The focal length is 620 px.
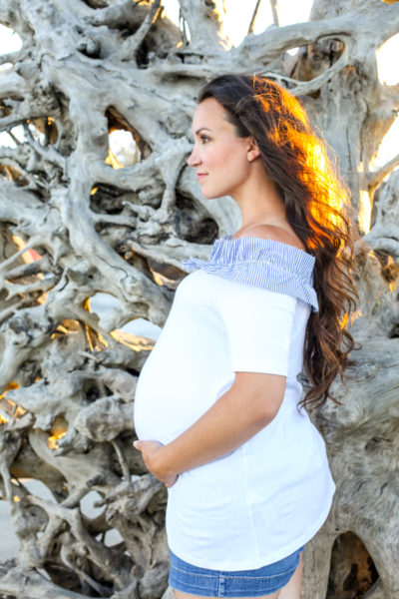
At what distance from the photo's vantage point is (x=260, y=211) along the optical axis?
4.24ft

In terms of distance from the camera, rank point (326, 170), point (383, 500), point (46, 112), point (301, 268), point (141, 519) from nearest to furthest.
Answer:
point (301, 268), point (326, 170), point (383, 500), point (141, 519), point (46, 112)

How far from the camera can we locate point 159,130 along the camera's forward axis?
10.3 feet

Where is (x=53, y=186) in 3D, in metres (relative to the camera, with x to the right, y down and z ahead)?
(-0.76, -0.59, 3.19)

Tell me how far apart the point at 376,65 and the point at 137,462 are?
6.97ft

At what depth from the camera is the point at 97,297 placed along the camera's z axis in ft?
30.9

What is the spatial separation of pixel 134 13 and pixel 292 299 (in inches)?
113

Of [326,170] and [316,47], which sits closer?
[326,170]

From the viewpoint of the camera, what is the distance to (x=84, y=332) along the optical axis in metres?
3.13

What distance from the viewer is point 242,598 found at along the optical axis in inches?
47.2

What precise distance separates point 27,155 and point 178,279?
1.11 meters

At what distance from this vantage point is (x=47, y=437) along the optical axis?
3.04 m

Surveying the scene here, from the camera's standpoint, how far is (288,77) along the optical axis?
309 cm

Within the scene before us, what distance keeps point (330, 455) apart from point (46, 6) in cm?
276

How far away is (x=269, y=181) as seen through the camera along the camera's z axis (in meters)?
1.29

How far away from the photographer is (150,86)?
318 cm

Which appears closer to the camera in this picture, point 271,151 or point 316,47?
point 271,151

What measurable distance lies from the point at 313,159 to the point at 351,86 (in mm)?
1704

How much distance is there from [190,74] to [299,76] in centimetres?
56

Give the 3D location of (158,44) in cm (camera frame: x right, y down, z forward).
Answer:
(-23, -143, 347)

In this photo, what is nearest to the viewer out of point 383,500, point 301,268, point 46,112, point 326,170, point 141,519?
point 301,268

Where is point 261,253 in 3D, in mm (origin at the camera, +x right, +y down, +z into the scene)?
(115, -86, 1139)

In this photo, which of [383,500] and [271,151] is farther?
[383,500]
